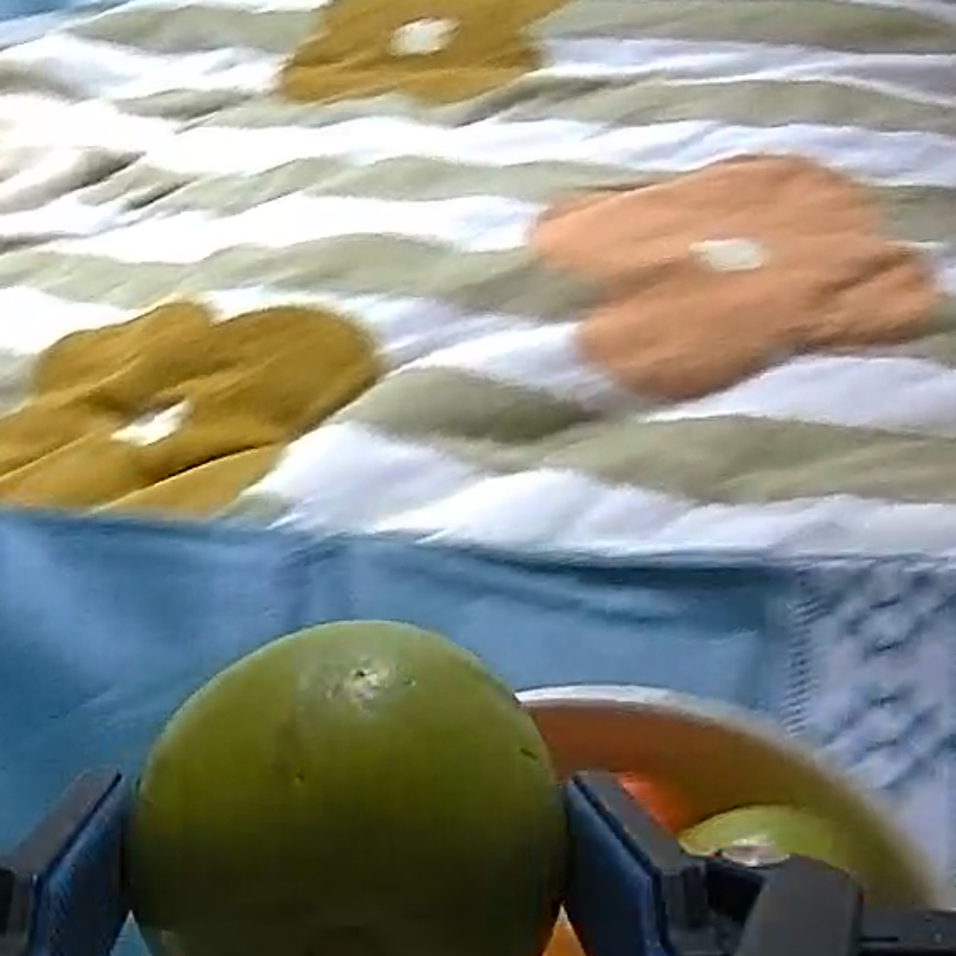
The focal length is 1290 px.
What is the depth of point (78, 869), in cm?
11.6
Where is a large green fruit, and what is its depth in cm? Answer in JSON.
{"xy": [353, 821], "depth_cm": 12.0}
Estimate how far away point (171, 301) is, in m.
0.938
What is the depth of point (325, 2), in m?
1.272
